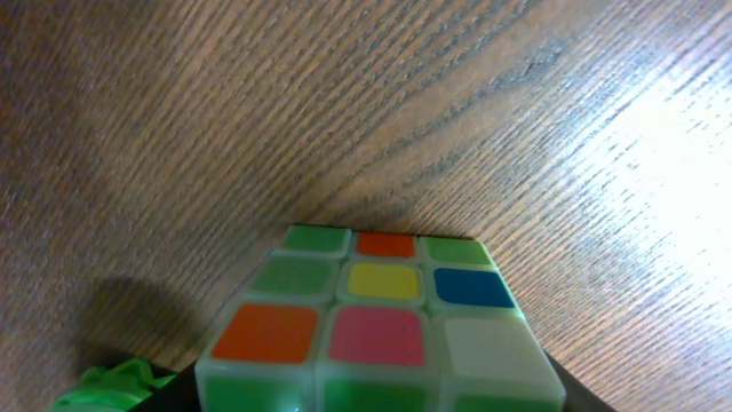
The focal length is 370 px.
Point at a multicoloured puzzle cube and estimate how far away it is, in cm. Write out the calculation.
Position in the image: (378, 325)
Edge pixels: (228, 318), (524, 318)
Size in pixels = 524 - 228 = 296 px
True size ≈ 5.7 cm
Distance = focal length * true size / size in pixels = 370 * 5.7 / 296 = 7.1 cm
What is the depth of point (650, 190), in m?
0.101
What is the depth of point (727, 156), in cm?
9.8
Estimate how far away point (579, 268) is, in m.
0.109
